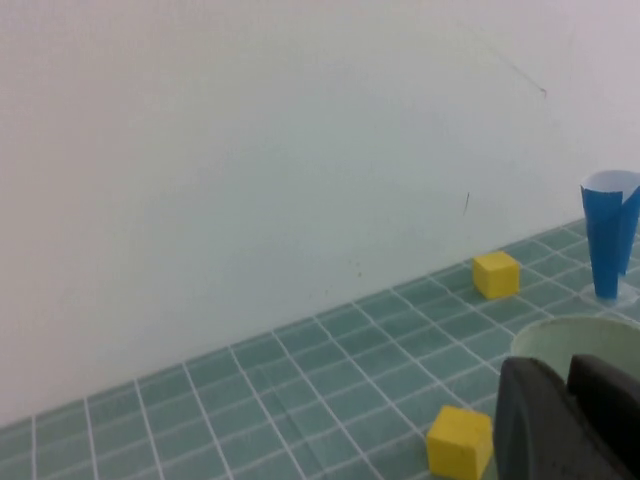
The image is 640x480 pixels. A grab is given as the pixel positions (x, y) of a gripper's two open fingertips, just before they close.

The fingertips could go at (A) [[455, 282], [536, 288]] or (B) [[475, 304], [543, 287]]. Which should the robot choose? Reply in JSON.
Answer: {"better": "A", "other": "slips"}

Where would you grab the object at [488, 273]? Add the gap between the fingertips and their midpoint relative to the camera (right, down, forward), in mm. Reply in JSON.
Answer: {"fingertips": [[471, 288], [520, 276]], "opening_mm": 57, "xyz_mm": [187, 39, 656]}

